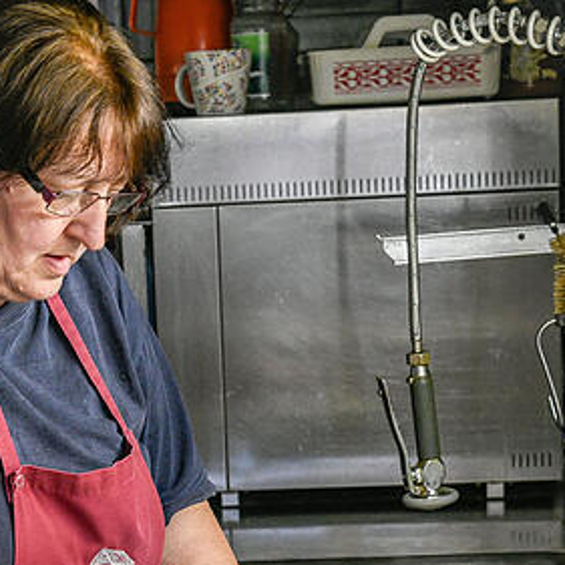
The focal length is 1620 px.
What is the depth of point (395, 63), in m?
2.37
